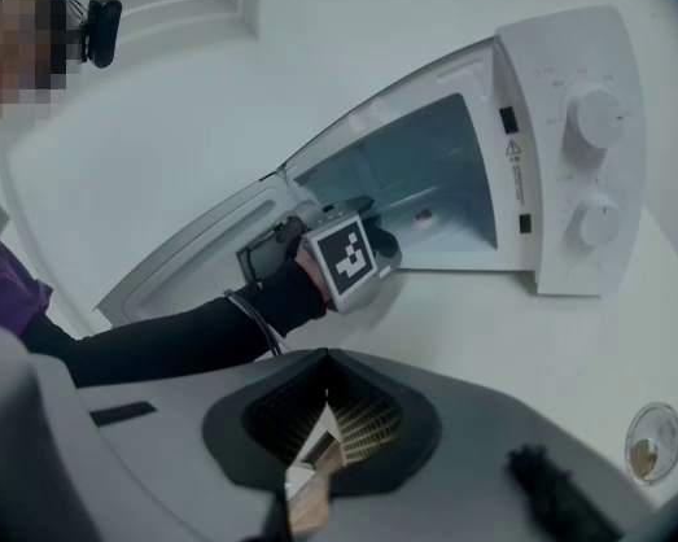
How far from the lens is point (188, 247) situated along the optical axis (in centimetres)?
22.3

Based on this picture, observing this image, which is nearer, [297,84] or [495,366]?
[495,366]

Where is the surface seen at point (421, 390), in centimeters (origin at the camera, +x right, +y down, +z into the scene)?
(3.2, 4.6, 6.7)

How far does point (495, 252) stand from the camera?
0.649ft

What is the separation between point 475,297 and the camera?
22.5 cm

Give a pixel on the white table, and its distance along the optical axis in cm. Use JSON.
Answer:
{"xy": [497, 333], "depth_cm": 18.0}

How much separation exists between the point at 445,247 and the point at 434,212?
5.00 inches

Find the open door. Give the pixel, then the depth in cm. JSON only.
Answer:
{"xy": [211, 244], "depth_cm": 24.9}

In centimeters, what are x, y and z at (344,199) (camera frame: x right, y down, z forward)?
(1.3, -16.4, 43.0)

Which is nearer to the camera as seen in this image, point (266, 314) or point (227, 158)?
point (266, 314)

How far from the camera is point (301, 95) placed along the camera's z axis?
52.4 cm

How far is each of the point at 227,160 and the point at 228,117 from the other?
14.6 centimetres

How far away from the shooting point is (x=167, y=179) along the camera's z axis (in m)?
0.366

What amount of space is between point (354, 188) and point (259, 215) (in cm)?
25.6

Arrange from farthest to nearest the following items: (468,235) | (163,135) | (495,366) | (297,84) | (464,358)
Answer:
(297,84) > (163,135) > (468,235) > (464,358) > (495,366)

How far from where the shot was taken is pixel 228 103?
0.423 meters

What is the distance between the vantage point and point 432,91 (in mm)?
122

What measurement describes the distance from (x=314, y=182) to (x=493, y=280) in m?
0.333

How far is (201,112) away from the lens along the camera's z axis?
382 mm
